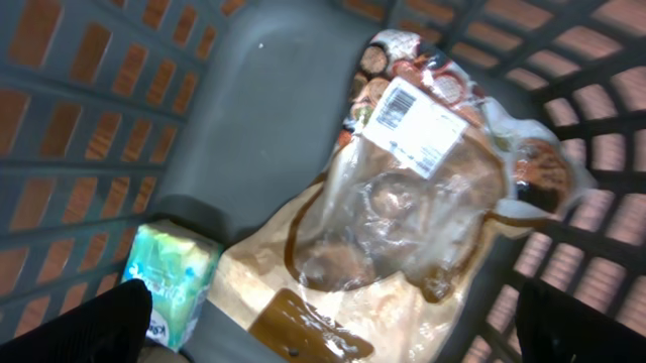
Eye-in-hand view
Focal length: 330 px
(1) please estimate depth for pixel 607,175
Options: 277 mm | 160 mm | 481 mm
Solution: 160 mm
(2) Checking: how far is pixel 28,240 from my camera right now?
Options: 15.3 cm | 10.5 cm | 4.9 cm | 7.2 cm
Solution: 15.3 cm
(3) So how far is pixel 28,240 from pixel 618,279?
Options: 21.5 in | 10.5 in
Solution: 10.5 in
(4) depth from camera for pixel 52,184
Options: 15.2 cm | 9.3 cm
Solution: 15.2 cm
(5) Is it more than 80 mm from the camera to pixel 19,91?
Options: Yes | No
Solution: Yes
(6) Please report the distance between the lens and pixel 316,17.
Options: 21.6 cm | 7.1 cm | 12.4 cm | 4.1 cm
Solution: 21.6 cm
